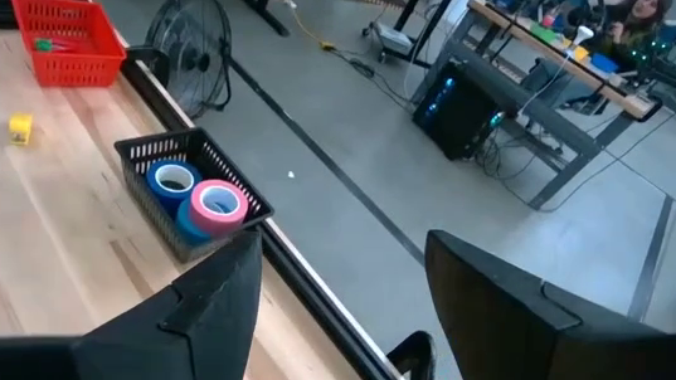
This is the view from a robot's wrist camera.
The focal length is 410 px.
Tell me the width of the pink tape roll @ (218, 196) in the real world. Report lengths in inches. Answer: About 2.3 inches.
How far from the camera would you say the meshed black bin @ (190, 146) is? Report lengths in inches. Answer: About 20.0 inches.
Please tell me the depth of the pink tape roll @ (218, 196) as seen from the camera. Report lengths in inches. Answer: About 17.9 inches.
